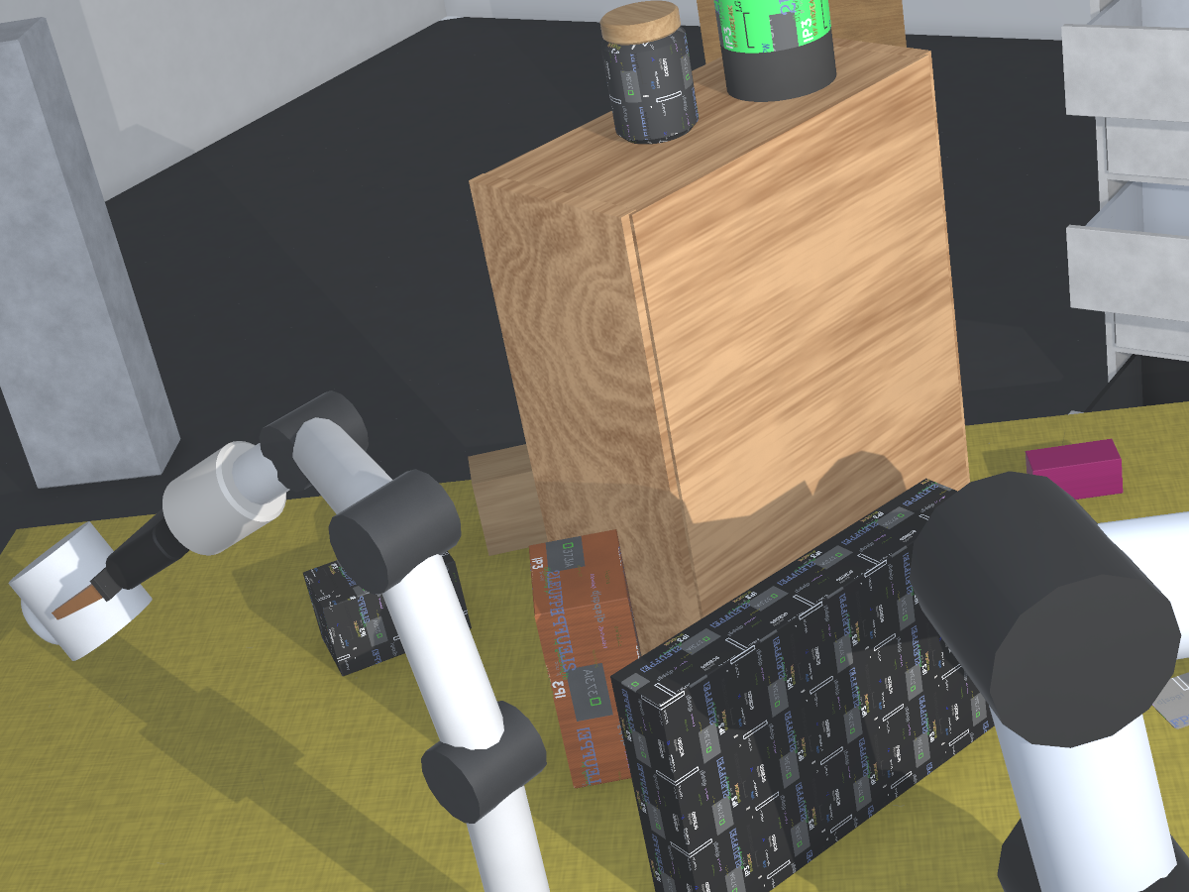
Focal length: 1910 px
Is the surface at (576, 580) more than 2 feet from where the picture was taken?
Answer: yes
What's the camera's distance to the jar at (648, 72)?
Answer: about 4.6 feet
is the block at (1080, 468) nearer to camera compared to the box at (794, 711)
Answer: no
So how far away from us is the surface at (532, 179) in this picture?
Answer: about 4.7 feet
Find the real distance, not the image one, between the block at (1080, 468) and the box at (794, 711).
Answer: about 1.7 feet
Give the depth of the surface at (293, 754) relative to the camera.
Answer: about 5.1 feet
